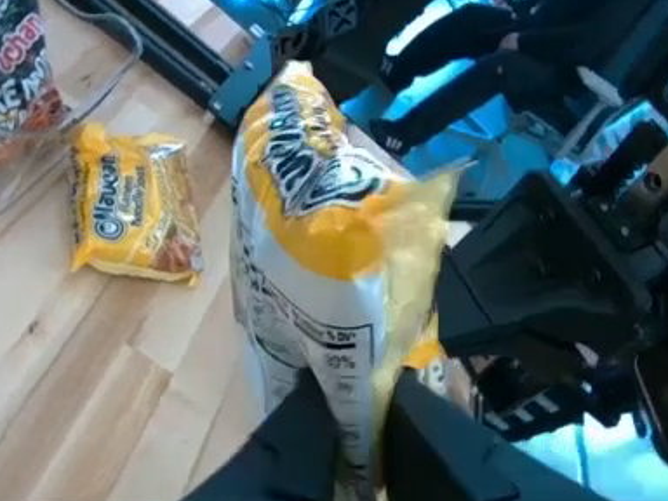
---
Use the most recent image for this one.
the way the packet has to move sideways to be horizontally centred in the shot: right.
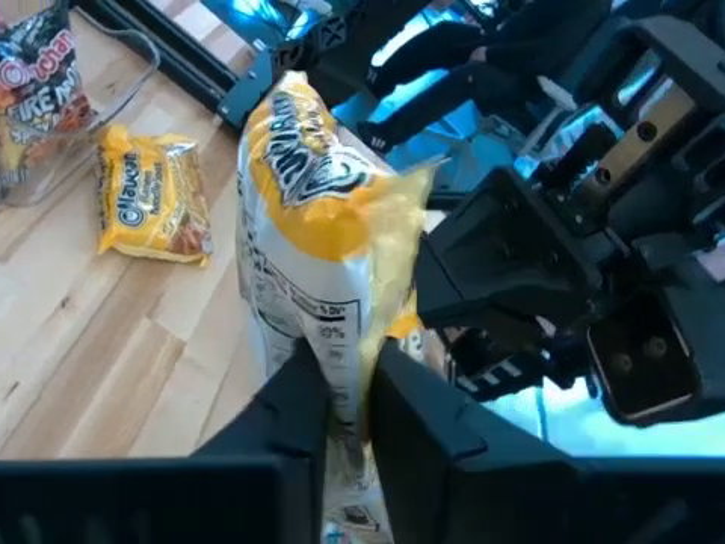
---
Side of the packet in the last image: left.
